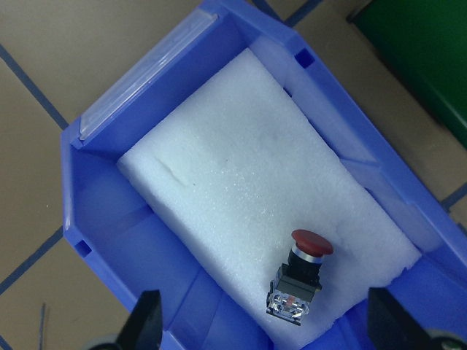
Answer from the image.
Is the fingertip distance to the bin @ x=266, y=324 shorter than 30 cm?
yes
